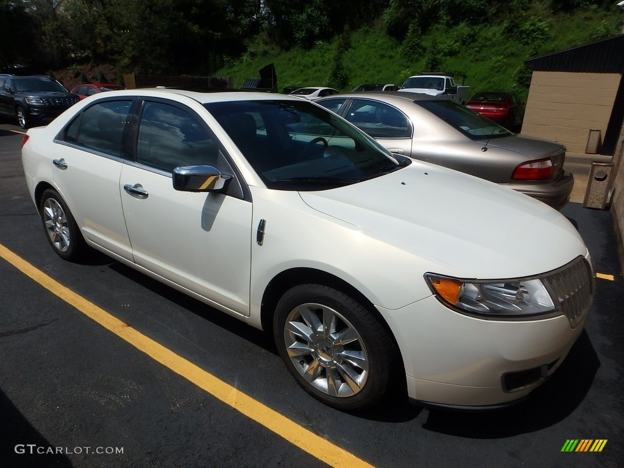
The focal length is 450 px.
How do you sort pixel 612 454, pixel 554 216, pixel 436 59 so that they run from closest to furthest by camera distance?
pixel 612 454, pixel 554 216, pixel 436 59

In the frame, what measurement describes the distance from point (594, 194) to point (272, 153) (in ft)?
18.3

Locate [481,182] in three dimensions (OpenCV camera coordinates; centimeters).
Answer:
(123, -38, 329)

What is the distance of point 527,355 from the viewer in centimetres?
203

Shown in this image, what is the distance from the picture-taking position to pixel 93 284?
12.8 ft

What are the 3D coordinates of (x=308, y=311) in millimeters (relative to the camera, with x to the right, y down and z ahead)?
(-22, 423, 2449)

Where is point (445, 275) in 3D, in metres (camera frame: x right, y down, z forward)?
(0.60, 0.18, 2.01)

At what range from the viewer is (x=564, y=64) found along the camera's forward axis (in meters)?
13.1

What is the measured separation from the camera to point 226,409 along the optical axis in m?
2.51

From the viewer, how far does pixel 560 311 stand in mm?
2096

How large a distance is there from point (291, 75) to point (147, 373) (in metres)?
29.3

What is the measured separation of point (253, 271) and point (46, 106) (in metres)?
14.6

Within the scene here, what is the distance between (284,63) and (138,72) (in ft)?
38.0

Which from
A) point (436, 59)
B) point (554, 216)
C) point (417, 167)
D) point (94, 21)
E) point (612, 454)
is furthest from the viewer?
point (94, 21)

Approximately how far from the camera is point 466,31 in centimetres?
2517

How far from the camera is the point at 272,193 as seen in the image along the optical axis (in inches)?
101

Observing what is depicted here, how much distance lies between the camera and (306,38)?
32.9 m

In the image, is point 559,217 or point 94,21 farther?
point 94,21

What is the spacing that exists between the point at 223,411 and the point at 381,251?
1.27 m

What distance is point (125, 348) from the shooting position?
3043 mm

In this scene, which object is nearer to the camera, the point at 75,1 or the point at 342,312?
the point at 342,312

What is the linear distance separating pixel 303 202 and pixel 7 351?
2240 millimetres

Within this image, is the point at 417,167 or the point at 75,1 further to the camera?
the point at 75,1
